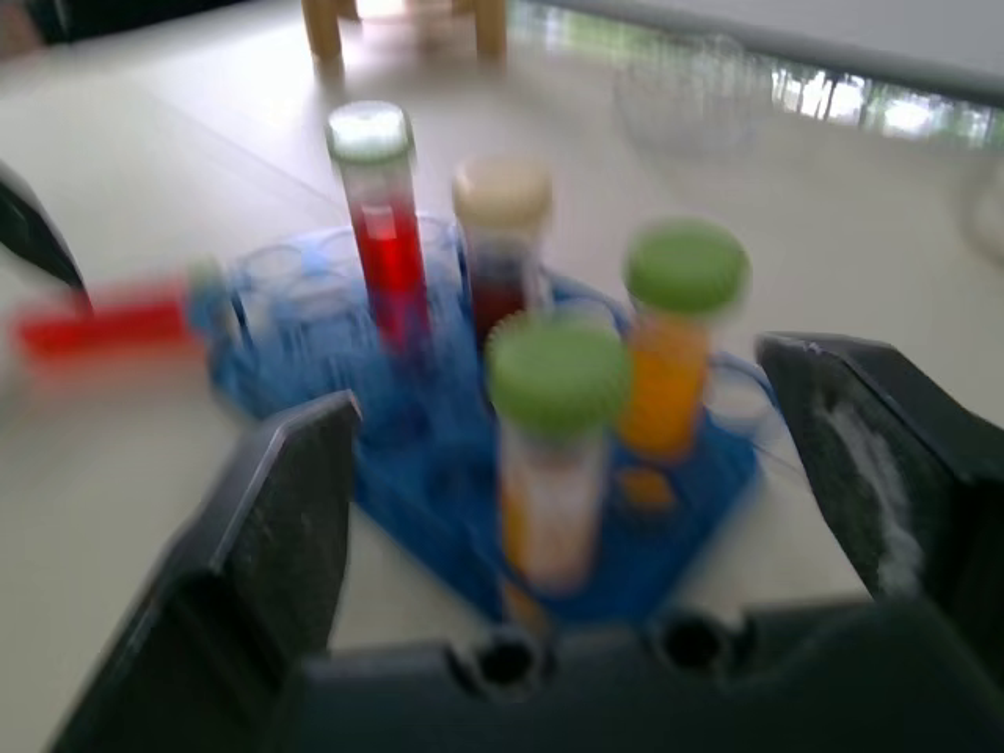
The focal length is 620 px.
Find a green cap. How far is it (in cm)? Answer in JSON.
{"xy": [687, 265], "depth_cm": 17.3}
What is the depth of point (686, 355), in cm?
18.4
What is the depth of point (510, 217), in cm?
20.1
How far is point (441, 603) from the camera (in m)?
0.208
